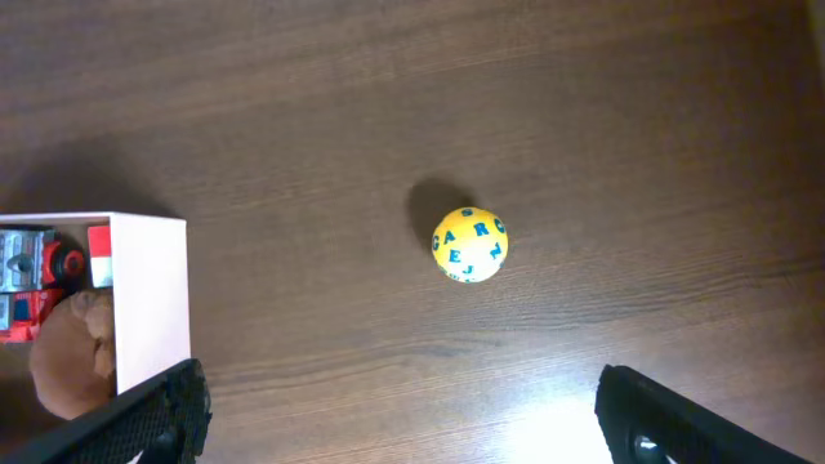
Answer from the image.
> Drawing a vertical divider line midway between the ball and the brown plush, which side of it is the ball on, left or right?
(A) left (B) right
(B) right
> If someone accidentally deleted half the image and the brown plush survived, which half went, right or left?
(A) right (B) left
(A) right
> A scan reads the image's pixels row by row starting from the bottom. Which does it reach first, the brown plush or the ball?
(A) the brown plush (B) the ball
(A) the brown plush
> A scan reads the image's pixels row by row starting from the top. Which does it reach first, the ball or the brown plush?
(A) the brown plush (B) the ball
(B) the ball
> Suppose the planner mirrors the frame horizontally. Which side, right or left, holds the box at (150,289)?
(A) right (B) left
(A) right
